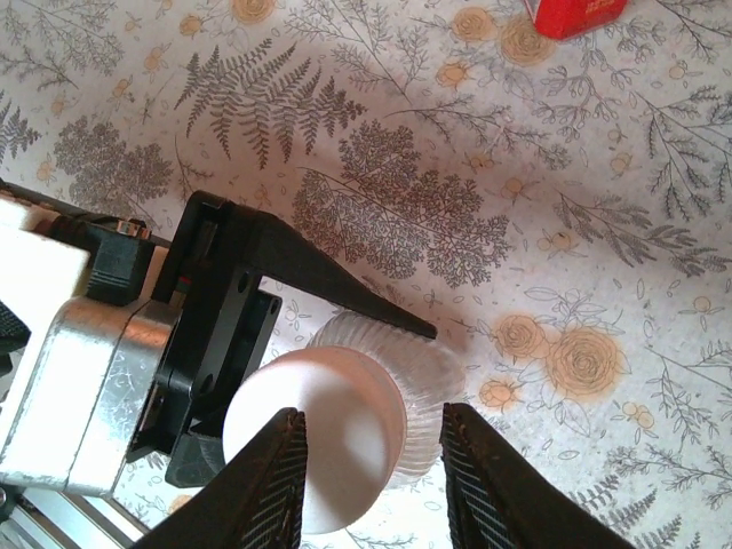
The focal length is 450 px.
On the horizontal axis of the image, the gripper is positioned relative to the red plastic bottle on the left.
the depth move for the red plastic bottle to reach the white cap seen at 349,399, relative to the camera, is closer
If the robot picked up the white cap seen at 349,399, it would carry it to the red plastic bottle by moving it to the right in the frame.
